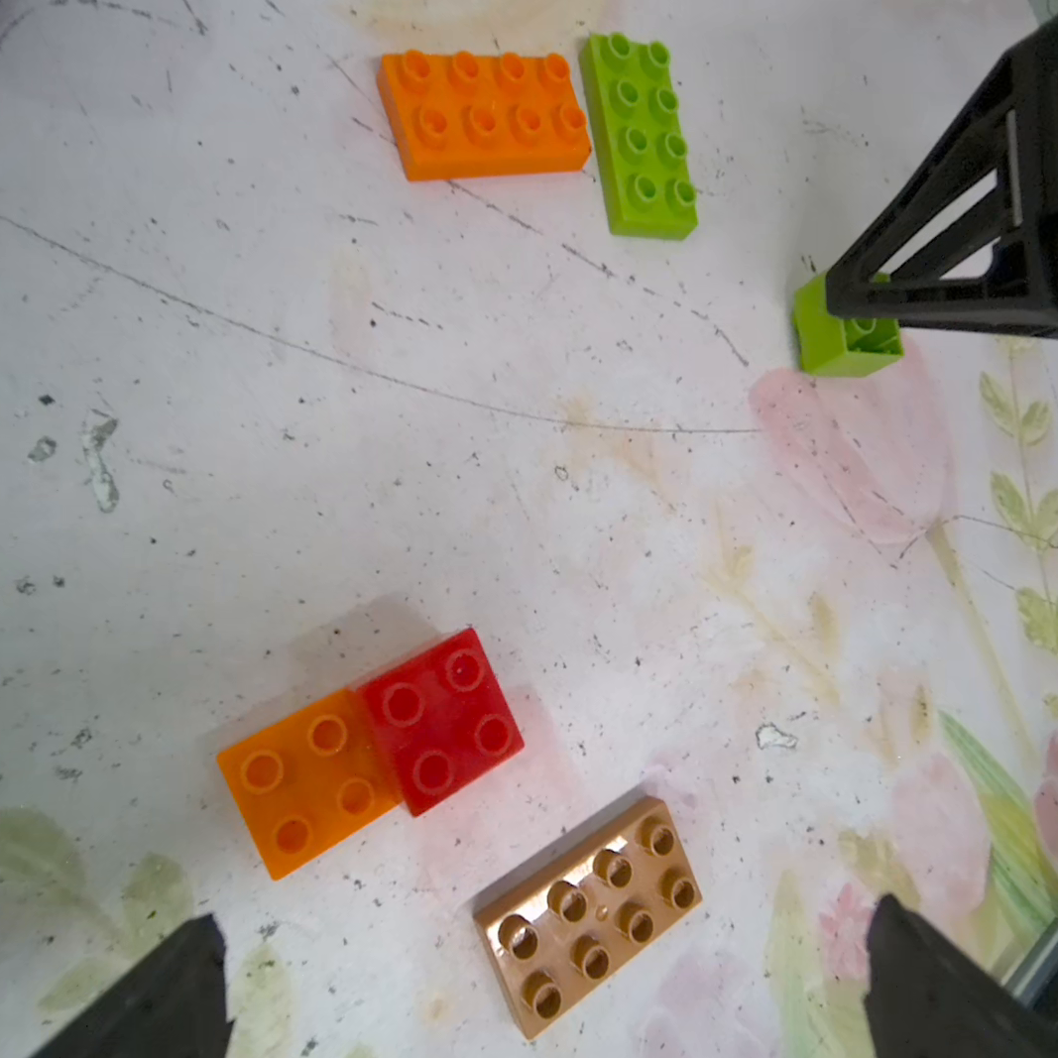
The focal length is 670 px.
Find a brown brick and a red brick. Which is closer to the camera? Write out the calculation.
Brown brick: at (600, 891), depth ~ 19.2 cm
Red brick: at (440, 721), depth ~ 16.0 cm
Depths: 16.0 < 19.2
Closer: red brick
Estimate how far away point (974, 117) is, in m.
0.188
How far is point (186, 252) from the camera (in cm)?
17.6
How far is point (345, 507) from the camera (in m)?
0.185
